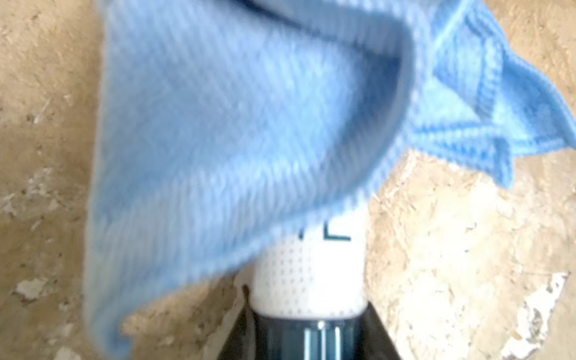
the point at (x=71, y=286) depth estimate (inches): 4
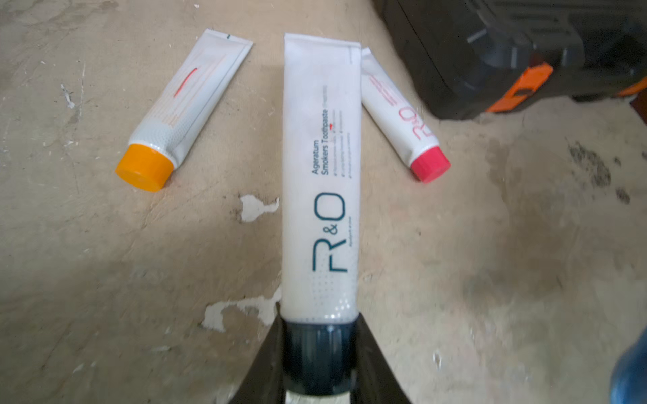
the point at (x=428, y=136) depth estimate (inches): 8
